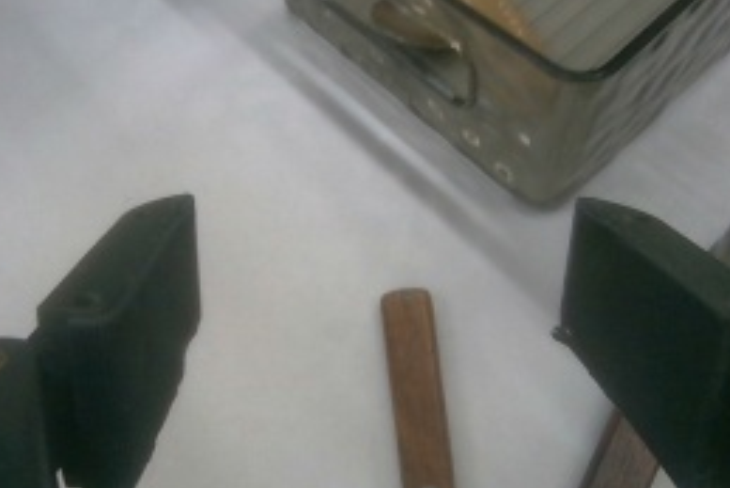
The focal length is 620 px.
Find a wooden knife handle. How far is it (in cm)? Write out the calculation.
Pixel: (407, 314)
Edge pixels: (395, 415), (443, 409)
Span in pixels = √((443 - 395)² + (415 - 409)²) = 48 px
Physical span ≈ 1.4 cm
Distance = focal length · physical span / span in pixels = 620 · 1.4 / 48 = 18.1 cm
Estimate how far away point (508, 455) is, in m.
0.179
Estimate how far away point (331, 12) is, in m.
0.231
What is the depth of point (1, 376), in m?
0.064
